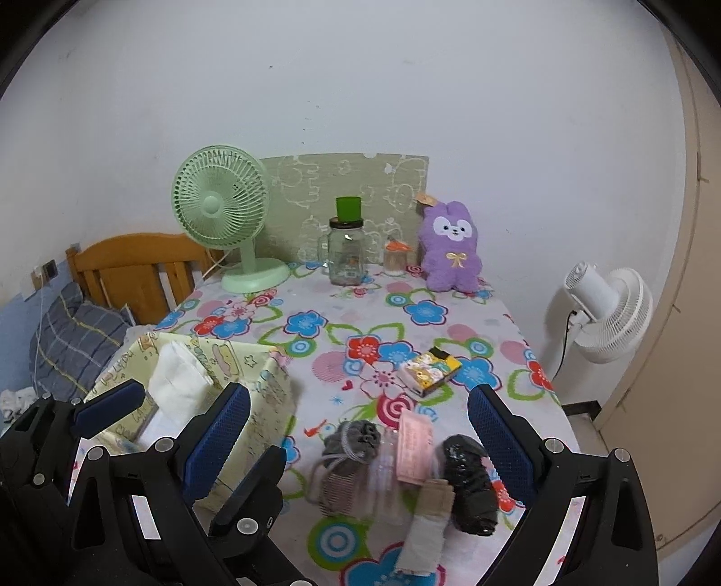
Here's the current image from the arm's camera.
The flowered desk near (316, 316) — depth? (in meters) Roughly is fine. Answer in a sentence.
Relative to the camera, the flowered desk near (316, 316) sits at a depth of 0.50 meters.
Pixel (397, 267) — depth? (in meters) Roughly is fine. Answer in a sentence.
Relative to the camera, pixel (397, 267) sits at a depth of 0.64 meters.
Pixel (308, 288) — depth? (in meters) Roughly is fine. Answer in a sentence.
Relative to the camera, pixel (308, 288) sits at a depth of 0.60 meters.
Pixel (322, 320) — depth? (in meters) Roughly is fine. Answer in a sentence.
Relative to the camera, pixel (322, 320) sits at a depth of 0.49 meters.
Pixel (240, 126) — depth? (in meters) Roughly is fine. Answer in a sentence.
Relative to the camera, pixel (240, 126) sits at a depth of 0.55 meters.
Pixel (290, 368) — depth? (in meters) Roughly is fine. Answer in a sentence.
Relative to the camera, pixel (290, 368) sits at a depth of 0.38 meters.
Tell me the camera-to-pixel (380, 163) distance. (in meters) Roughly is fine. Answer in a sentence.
The range from the camera to pixel (380, 163) is 0.60 meters.
